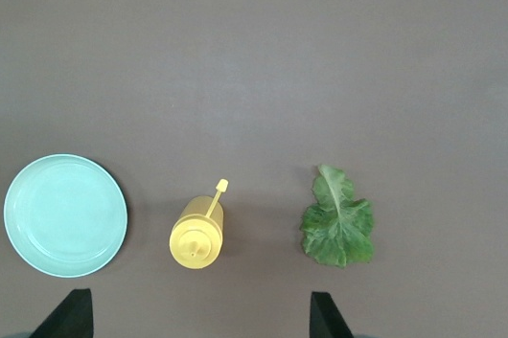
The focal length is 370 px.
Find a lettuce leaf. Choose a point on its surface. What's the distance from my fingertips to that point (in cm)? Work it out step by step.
Where the fingertips would meet: at (205, 301), depth ≈ 16.4 cm
Lettuce leaf: at (337, 219), depth ≈ 57.2 cm
Forward = object depth - fingertip depth = 57.2 - 16.4 = 40.8 cm
Right of the fingertips ≈ 17.8 cm
Down from the fingertips ≈ 2.3 cm
Straight-line distance = √(forward² + right² + down²) = √(40.8² + 17.8² + 2.3²) = 44.6 cm
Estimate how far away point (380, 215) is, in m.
0.594
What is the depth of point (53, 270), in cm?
59.2
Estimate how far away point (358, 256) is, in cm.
58.2
